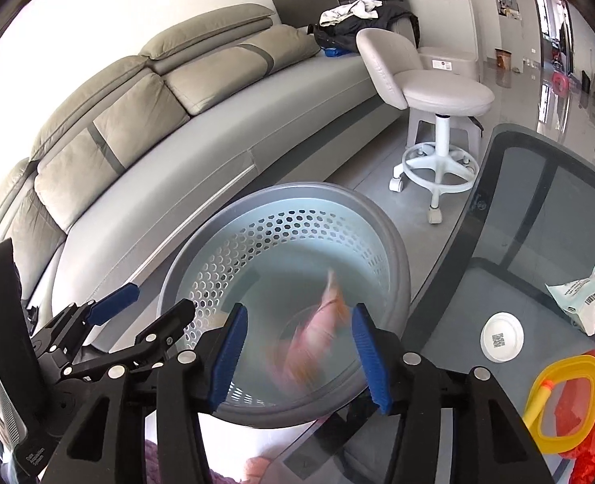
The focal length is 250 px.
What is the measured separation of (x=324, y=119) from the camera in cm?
62.7

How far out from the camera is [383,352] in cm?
8.0

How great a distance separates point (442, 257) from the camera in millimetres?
201

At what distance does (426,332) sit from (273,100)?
0.581 meters

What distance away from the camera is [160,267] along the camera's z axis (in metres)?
0.508

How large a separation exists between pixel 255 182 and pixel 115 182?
24.33 inches

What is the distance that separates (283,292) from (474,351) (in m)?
0.296

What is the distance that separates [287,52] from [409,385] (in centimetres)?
124.1

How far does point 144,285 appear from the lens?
0.493 meters

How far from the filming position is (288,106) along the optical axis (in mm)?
537

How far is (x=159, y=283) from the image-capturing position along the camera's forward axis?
20.56 inches

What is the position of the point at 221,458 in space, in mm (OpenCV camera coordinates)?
(-213, 591, 459)

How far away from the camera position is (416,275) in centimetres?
63.1

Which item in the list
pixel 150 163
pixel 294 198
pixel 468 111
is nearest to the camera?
pixel 294 198

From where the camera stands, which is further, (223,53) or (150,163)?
(223,53)

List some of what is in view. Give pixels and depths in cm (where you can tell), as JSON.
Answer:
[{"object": "yellow ring", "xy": [567, 405]}, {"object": "glass table", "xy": [539, 229]}, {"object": "pink wrapper", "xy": [318, 325]}, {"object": "white disc", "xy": [501, 337], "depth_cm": 13.4}, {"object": "pale packet", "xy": [587, 301]}]

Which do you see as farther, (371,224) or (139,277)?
(139,277)

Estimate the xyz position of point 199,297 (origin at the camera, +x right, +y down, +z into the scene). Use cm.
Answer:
(-12.7, 7.1, 29.5)
